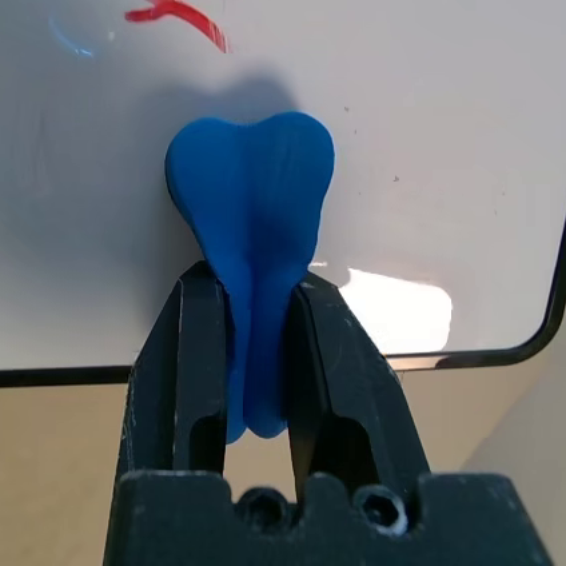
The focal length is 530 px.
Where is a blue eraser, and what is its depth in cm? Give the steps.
Pixel: (252, 199)
Edge pixels: (247, 123), (268, 436)
Size in pixels = √((268 − 247)² + (436 − 123)²) = 314 px
Actual size ≈ 6.8 cm
Depth = focal length × actual size / size in pixels = 530 × 6.8 / 314 = 11.5 cm
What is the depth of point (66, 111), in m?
0.125
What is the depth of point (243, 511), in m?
0.062
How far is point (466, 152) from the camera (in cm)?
14.1
